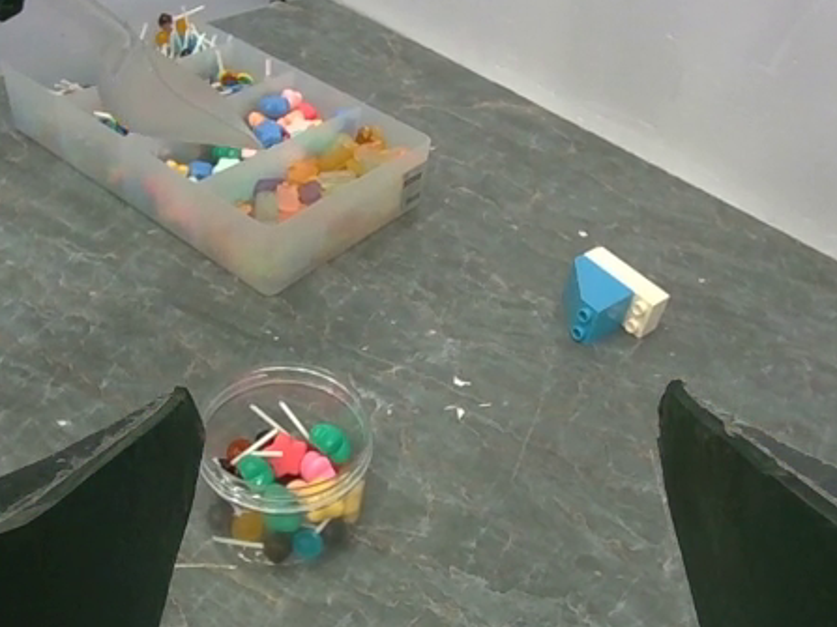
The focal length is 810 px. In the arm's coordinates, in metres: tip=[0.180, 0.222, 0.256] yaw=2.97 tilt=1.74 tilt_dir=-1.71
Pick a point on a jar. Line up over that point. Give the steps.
Jar: pixel (287, 463)
Going straight down, the gripper lands: below the picture
Offset right in the picture: about -0.044 m
Offset up in the picture: about 0.160 m
Picture right, in the arm's axes = (cos(yaw), sin(yaw)) = (cos(2.97), sin(2.97)) = (-0.985, 0.171)
Picture up, in the arm's axes = (-sin(yaw), cos(yaw)) = (-0.171, -0.985)
Move = offset right * picture right + offset up * picture up = -0.044 * (-0.985, 0.171) + 0.160 * (-0.171, -0.985) = (0.016, -0.165) m
Target = tip + move = (0.180, 0.222) + (0.016, -0.165) = (0.196, 0.057) m
Length of the move = sqrt(0.016^2 + (-0.165)^2) = 0.166 m
Lined up to begin with (within 0.02 m)? 0.166 >= 0.02, so no
